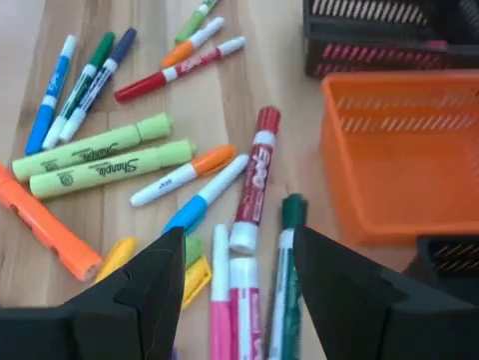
How far must the arm move sideways so the gripper is aligned with the orange marker near column 80, row 258?
Answer: Left 0.091 meters.
Give the two-axis move, ignoring depth, that centers the gripper on the pink marker near column 243, row 278.
Answer: Right 0.011 meters, down 0.068 meters.
The red marker near column 155, row 81 - right of the hand or not? Reply YES or NO.
Answer: NO.
Sideways adjustment for the orange bin near column 423, row 140?
Answer: Right 0.163 meters.
if the hand moves 0.048 meters straight ahead, does it still fall short of the pink marker near column 243, row 278
Reply YES or NO.
Answer: YES.
what's the forward distance to the red marker near column 155, row 81 from the fingertips along the gripper's pointing direction
Answer: About 0.198 meters.
